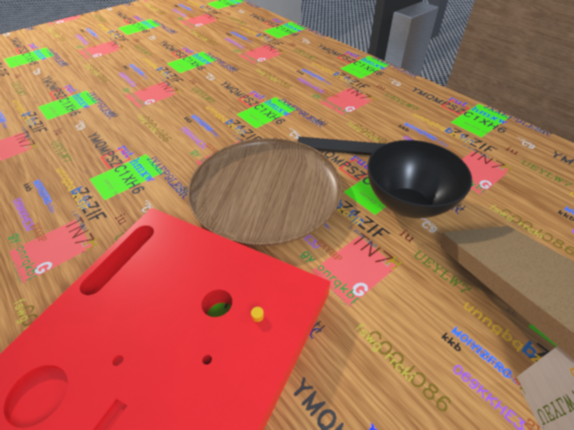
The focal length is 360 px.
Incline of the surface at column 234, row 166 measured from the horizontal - 1°
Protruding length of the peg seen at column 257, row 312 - 7 mm
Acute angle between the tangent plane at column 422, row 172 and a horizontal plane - 51°
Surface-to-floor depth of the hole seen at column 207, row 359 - 15 mm
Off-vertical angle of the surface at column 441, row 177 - 35°
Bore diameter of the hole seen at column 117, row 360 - 8 mm
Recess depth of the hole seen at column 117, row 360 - 3 mm
